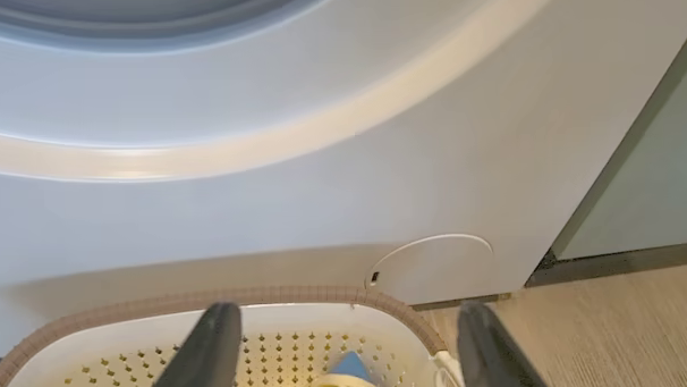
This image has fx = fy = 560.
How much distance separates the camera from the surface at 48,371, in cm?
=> I'd say 36.4cm.
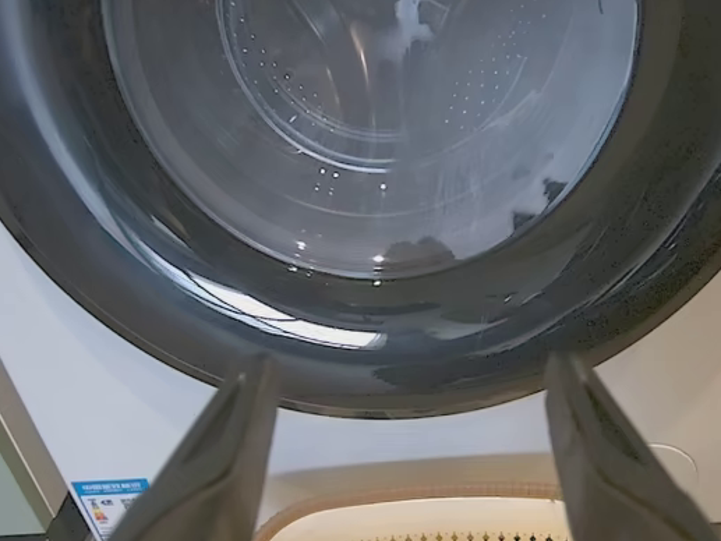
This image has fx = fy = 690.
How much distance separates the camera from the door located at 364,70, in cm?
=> I'd say 41.4cm.
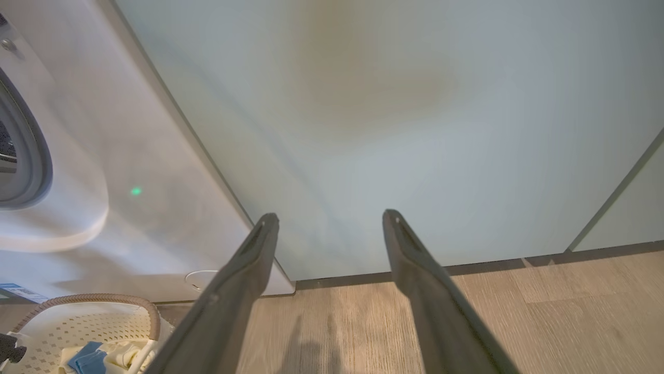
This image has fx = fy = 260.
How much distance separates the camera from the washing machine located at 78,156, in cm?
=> I'd say 23.9cm.
